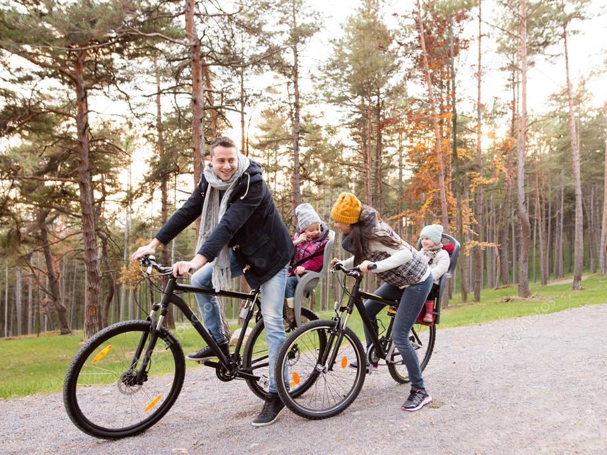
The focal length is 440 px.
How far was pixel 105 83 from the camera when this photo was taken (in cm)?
1261

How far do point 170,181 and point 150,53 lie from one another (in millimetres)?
5282

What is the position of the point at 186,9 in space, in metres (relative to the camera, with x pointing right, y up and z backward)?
(-2.59, 4.82, -9.83)

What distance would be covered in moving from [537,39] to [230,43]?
47.1 feet

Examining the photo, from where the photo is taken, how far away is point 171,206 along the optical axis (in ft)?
75.8

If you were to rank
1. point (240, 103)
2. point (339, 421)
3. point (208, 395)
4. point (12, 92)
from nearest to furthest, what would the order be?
point (339, 421) < point (208, 395) < point (12, 92) < point (240, 103)

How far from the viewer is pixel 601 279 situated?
28844mm

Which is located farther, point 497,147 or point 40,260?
point 40,260

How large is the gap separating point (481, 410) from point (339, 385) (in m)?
1.21

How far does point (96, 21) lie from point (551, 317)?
12.1 m

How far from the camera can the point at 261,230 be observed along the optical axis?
3.59 meters

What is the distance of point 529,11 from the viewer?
17354 mm

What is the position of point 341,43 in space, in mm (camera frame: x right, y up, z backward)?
(1632, 7972, -19171)

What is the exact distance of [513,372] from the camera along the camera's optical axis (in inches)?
197

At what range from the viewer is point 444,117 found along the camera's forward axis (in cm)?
1649

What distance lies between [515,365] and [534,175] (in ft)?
110

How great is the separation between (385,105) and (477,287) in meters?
9.91

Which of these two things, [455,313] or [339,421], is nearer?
[339,421]

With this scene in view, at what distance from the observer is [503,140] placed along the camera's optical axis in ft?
66.6

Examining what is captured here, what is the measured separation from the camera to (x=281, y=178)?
97.5ft

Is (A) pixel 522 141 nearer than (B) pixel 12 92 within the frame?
No

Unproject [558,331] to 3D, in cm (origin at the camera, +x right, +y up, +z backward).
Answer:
(476, -193, -823)

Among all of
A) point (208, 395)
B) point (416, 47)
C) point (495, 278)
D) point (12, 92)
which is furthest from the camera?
point (495, 278)
